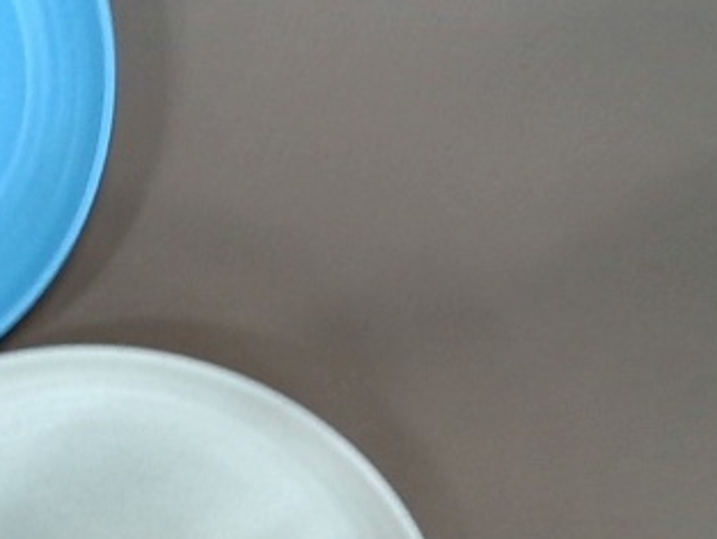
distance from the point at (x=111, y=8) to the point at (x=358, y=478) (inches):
6.1
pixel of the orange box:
Not in view.
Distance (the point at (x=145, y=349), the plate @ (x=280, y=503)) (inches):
2.5
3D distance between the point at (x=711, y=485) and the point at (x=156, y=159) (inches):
8.5
